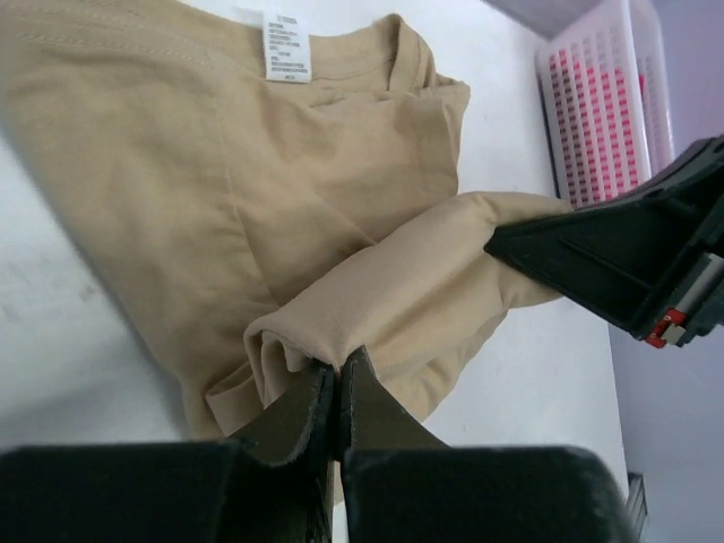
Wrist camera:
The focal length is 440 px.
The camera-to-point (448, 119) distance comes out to 28.5 centimeters.
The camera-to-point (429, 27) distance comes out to 34.5 centimeters.
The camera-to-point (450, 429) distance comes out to 32.4 centimeters.
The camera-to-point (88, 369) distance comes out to 15.4 centimeters.
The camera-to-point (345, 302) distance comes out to 15.2 centimeters.
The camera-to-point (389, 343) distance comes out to 17.1 centimeters.
